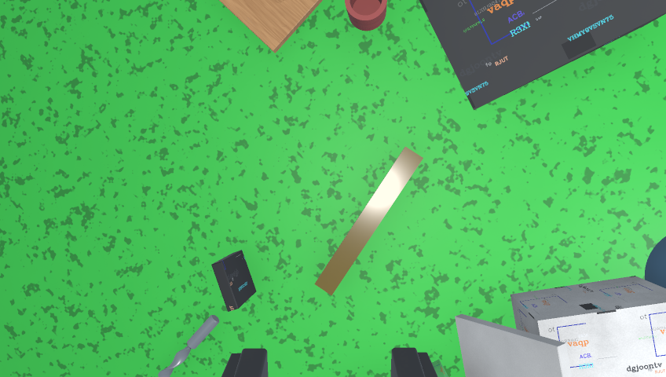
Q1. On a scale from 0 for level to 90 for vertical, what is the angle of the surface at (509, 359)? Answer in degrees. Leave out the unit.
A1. 59

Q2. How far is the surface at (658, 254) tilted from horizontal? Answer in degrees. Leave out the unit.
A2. 88

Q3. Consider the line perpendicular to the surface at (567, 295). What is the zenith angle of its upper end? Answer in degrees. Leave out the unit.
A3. 90

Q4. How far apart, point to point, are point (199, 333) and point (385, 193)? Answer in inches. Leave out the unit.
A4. 8

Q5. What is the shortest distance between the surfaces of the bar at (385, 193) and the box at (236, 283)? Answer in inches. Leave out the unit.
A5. 2

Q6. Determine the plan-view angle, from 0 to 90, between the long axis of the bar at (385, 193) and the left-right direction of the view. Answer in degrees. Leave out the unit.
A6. 57

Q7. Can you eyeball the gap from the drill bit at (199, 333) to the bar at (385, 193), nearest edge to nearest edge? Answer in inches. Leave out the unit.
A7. 4

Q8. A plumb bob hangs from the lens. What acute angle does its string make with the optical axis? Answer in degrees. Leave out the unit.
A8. 7

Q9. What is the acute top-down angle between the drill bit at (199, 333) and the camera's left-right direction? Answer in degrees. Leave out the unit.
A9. 48

